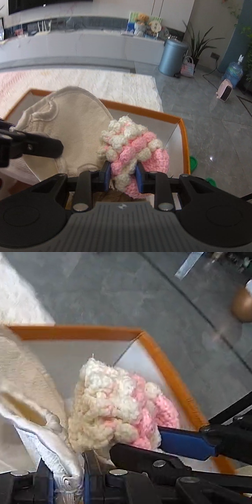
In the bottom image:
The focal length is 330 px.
### Distance of the cream cloth mitt @ [12, 375] from the lens?
15 cm.

### Distance of the point at [87, 286] from the lens?
142 cm.

### Distance of the point at [188, 369] from the lens?
143 cm.

### Distance of the point at [196, 315] from the lens?
194 cm.

### Distance of the point at [193, 365] from the lens?
149 cm.

### Distance of the point at [91, 480] from the lens?
10 cm.

### How far is the cream cloth mitt @ [12, 375] to the point at [188, 369]?
133 cm.

